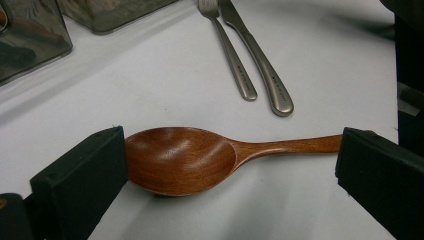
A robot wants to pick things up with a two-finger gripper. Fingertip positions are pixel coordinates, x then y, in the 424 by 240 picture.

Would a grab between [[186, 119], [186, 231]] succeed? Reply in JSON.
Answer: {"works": true}

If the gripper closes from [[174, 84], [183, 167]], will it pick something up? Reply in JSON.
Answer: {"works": false, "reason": "finger_hits_object"}

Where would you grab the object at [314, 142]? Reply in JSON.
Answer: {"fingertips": [[243, 133], [261, 185]]}

